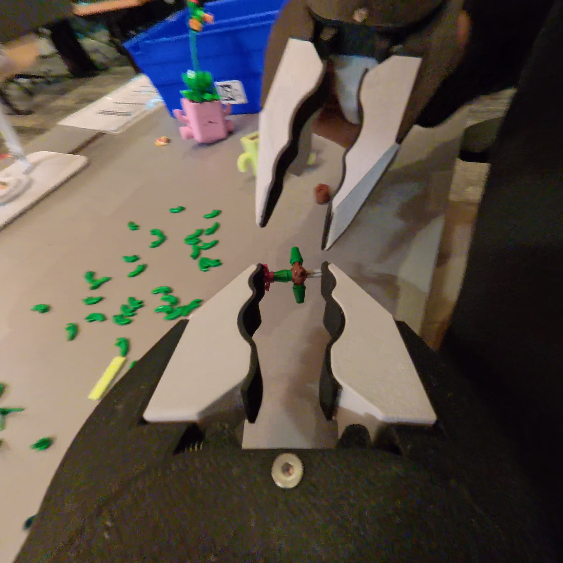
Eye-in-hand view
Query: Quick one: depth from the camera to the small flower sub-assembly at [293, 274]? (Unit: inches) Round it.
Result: 6 inches
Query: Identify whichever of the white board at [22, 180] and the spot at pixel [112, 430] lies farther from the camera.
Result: the white board at [22, 180]
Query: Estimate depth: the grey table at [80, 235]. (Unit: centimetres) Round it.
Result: 33 centimetres
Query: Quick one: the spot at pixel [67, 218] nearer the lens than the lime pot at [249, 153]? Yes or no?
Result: no
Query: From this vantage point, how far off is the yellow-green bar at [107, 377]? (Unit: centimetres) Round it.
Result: 20 centimetres
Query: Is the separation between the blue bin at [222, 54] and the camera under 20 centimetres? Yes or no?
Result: no
